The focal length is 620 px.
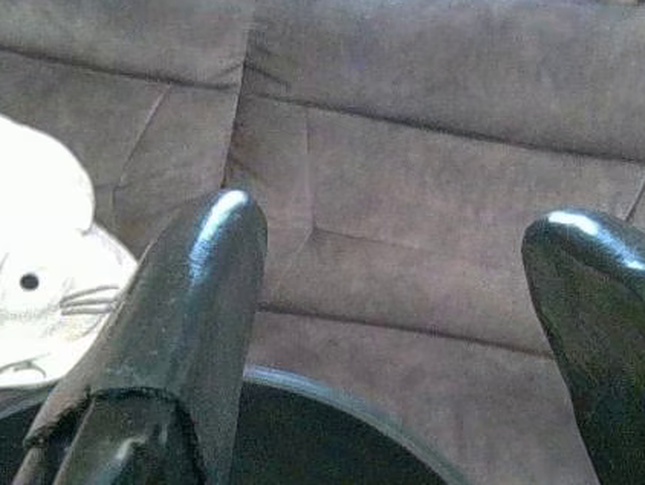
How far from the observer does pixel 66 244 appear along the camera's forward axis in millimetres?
668

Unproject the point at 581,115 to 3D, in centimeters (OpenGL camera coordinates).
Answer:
(37.5, 18.2, -91.5)

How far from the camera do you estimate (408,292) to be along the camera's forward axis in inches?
36.01

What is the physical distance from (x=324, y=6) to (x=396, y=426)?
0.73 m

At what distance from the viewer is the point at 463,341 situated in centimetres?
92.8

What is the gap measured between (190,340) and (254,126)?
90.7cm

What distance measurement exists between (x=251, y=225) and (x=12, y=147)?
2.508ft

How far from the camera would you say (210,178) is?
3.069 feet

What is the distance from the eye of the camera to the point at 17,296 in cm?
64.9

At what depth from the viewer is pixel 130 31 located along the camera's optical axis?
0.92 metres

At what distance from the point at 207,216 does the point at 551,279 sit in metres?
0.05

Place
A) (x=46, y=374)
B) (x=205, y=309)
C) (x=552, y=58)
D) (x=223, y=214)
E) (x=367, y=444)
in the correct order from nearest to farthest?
(x=205, y=309)
(x=223, y=214)
(x=367, y=444)
(x=46, y=374)
(x=552, y=58)

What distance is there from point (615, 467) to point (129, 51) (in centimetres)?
95.2

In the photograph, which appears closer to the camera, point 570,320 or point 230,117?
point 570,320

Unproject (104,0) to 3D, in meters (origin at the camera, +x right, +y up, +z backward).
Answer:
(-0.313, 0.346, -0.913)

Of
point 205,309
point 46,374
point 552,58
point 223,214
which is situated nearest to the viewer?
point 205,309

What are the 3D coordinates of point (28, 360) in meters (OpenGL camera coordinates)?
(-0.326, -0.131, -0.678)

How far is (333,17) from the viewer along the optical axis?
0.93 meters

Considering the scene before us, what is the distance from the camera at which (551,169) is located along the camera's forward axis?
0.93 meters

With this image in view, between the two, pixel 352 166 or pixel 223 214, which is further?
pixel 352 166

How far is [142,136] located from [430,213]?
43.6cm

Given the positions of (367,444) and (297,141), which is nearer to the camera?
(367,444)

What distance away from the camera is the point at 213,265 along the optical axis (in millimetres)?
74
